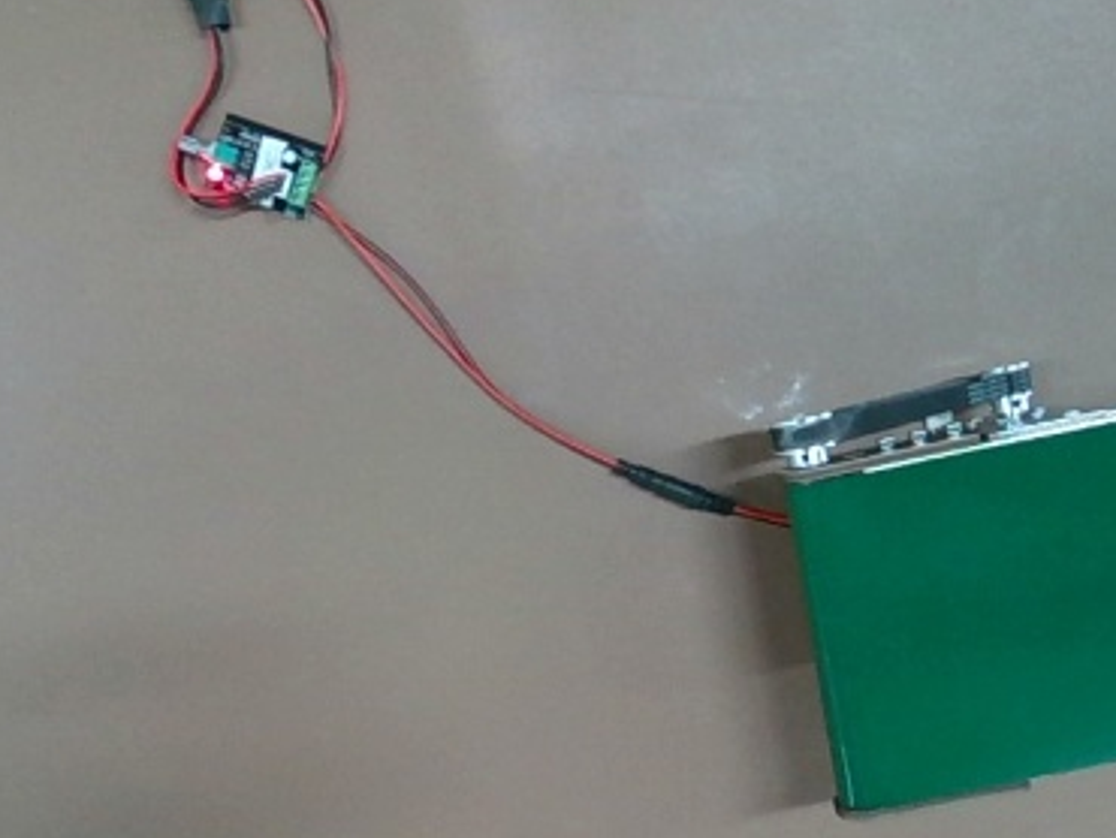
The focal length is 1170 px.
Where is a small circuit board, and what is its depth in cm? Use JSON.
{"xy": [260, 155], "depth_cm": 53.5}
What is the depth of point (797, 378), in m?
0.554
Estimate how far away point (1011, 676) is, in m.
0.499
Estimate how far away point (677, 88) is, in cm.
53.6
